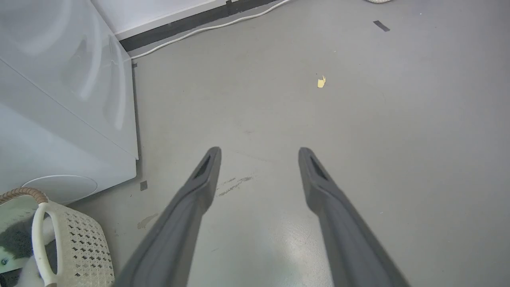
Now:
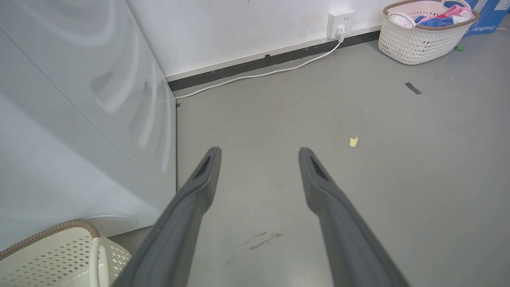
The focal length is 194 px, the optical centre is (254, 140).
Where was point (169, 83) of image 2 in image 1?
[121, 41]
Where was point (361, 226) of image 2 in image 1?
on the gripper
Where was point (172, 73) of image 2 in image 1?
[123, 29]
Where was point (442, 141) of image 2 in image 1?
[409, 74]
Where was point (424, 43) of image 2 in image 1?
out of view
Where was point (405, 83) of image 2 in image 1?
[374, 22]
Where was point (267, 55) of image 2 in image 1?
[228, 1]
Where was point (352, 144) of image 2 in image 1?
[319, 85]
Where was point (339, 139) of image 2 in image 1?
[307, 81]
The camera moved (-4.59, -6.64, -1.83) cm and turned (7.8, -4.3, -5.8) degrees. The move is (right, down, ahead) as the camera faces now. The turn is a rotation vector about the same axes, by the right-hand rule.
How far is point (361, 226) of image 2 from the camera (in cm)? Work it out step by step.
Match in image 1: it moves with the camera, so can't triangulate
Depth by eye ~ 6.6 cm
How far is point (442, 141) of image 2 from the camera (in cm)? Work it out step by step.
Match in image 1: (409, 74)
Lens distortion: too large to triangulate
Depth by eye ~ 51.8 cm
